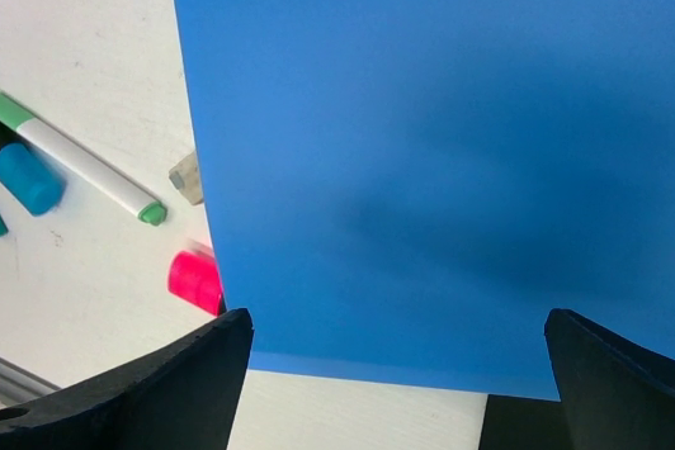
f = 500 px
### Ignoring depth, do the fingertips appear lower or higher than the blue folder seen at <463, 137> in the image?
lower

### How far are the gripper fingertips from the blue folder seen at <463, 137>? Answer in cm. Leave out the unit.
7.4

